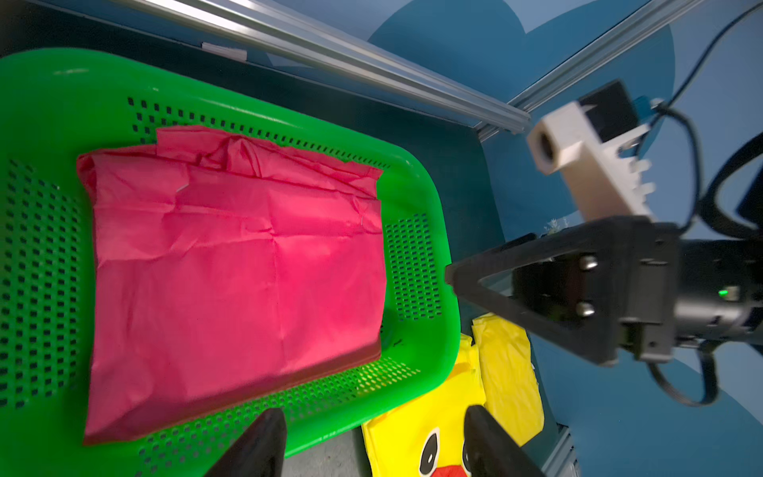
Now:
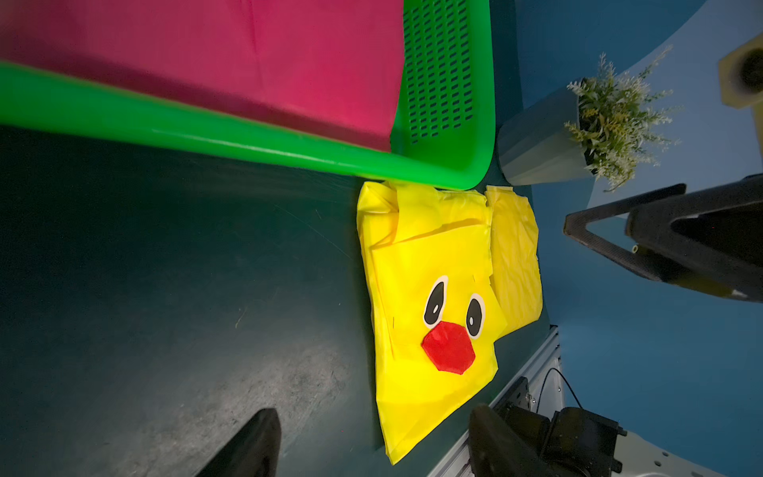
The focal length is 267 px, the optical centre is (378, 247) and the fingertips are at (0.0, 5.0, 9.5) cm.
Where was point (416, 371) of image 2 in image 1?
out of view
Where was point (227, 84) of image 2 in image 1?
[262, 369]
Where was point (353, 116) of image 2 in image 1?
[350, 341]
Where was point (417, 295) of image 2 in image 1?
[411, 452]
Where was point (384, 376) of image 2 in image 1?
out of view
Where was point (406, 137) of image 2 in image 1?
[394, 316]
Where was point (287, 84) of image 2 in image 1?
[301, 346]
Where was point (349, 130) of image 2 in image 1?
[347, 354]
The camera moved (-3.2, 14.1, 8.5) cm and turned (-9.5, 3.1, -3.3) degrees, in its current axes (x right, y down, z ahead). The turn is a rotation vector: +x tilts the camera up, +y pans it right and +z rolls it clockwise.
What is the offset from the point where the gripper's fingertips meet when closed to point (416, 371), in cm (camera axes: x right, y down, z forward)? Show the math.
Match in image 1: out of view, so can't triangulate
Depth by eye ≈ 31.0 cm
Right of the camera ≈ 4.4 cm
Down from the camera ≈ 13.5 cm
Offset = (right, down, depth) - fingertips = (4.4, 13.5, 31.0) - (0.0, 5.0, 9.5) = (4.4, 8.5, 21.5) cm
Between the fingers? no
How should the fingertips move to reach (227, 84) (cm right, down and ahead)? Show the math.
Match in image 1: (262, 369)
Lens distortion: small, but non-square pixels can throw off triangulation
Depth by eye ≈ 15.1 cm
Right of the camera ≈ -8.5 cm
Down from the camera ≈ -8.7 cm
Offset = (right, down, depth) - fingertips = (-8.5, -8.7, 15.1) - (0.0, 5.0, 9.5) = (-8.5, -13.7, 5.6) cm
Between the fingers? no
